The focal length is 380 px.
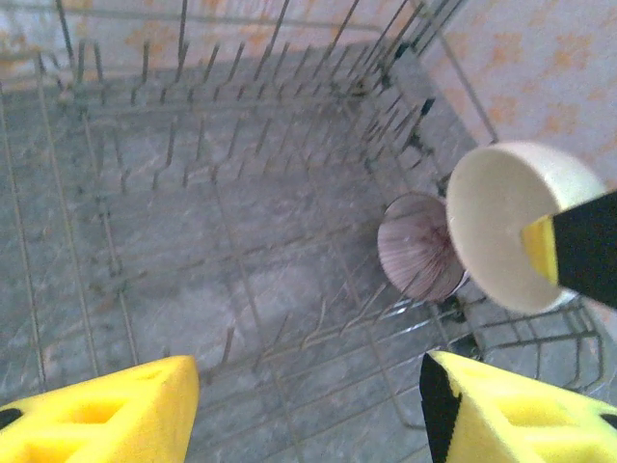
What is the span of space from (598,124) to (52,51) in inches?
27.57

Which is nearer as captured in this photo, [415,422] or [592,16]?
[415,422]

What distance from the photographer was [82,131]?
0.40 meters

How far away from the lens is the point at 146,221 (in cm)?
38.9

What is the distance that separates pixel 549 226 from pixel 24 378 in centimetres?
38.9

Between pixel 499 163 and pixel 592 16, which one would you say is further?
pixel 592 16

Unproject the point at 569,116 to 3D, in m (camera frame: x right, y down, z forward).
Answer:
(0.399, -0.175, 0.564)

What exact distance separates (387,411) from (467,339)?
5.63 inches

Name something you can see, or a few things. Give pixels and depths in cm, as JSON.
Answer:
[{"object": "rack floor", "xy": [241, 289], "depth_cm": 39.7}]

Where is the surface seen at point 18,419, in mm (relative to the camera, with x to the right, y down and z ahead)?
(-48, 31, 63)

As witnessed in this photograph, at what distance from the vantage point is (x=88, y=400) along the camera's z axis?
7.2cm

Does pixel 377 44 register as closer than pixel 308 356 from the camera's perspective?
No

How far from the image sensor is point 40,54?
14.80 inches

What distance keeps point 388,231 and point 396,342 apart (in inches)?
5.10

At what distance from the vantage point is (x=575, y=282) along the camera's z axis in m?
0.19

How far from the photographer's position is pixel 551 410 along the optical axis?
0.217ft

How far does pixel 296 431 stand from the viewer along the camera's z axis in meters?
0.36

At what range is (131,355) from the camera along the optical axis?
33.8 cm
